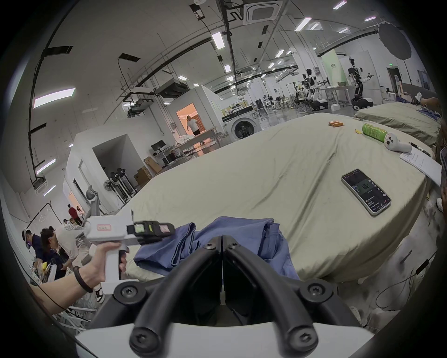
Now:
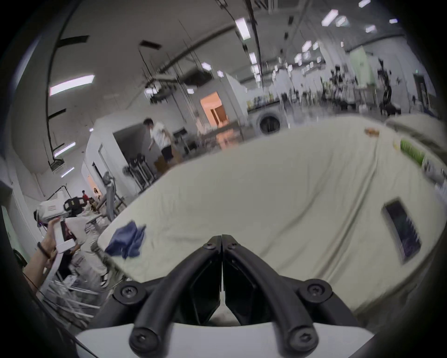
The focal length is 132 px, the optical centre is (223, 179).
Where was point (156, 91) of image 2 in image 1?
[133, 104]
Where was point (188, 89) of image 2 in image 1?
[165, 102]
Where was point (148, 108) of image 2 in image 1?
[126, 121]
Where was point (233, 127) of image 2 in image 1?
[209, 135]
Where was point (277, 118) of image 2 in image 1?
[251, 123]
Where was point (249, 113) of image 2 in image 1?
[224, 121]
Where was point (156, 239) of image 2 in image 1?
hidden
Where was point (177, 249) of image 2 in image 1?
hidden
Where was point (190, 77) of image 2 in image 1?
[166, 88]
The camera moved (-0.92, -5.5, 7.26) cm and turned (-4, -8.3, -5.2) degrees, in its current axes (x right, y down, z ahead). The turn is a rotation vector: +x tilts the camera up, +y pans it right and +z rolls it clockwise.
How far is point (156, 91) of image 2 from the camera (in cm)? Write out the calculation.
Match in image 1: (133, 104)
Lens distortion: too large to triangulate
Depth ≈ 504.0 cm
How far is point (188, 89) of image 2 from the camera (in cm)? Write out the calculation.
Match in image 1: (165, 102)
Lens distortion: too large to triangulate
Depth ≈ 632.7 cm
